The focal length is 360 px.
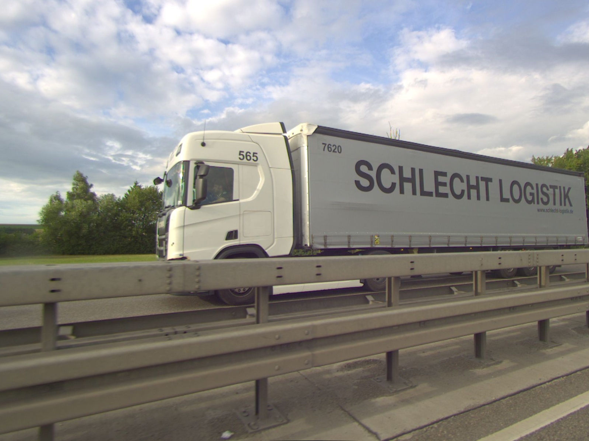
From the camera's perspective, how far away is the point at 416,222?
1006cm

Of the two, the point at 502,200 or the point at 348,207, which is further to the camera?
the point at 502,200

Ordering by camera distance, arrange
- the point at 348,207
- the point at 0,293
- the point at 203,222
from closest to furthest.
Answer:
the point at 203,222
the point at 348,207
the point at 0,293

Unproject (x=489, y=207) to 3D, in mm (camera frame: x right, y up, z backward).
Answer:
(6489, 403, -11689)

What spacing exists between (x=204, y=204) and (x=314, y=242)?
2632 mm

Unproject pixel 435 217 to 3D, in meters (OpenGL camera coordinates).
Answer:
(4.14, 0.09, -10.41)

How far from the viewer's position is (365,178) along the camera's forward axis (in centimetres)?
926

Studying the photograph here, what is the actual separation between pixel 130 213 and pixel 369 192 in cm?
6960

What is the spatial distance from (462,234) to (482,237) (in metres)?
1.00

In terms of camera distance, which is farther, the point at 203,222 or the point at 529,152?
the point at 529,152

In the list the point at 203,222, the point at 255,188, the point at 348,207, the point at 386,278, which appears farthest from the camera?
the point at 348,207

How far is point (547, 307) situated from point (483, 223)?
8.24m

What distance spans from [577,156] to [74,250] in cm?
7429

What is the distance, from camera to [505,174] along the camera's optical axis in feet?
40.3

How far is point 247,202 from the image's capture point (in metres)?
7.78

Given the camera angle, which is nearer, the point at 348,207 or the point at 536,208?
the point at 348,207

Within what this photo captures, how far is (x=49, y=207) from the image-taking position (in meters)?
64.7

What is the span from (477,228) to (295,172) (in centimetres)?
667

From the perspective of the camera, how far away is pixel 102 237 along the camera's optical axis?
67.6 metres

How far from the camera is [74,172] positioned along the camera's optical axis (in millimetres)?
71751

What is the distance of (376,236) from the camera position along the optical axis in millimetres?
9358

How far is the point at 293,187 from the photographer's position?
27.3ft

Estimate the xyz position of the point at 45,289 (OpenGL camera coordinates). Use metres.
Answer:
(-6.87, -1.83, -10.44)
